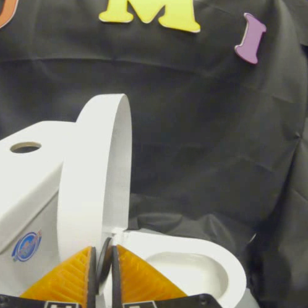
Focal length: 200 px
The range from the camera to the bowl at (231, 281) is 407 millimetres.
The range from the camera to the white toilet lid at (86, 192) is 127 millimetres.
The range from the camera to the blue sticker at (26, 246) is 167 millimetres.
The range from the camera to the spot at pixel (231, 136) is 947 millimetres.
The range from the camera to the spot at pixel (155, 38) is 670 millimetres.
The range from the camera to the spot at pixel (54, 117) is 791 millimetres.
